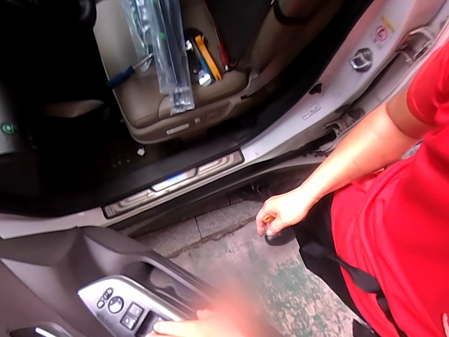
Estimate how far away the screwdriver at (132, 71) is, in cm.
76.3
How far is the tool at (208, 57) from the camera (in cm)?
85.3
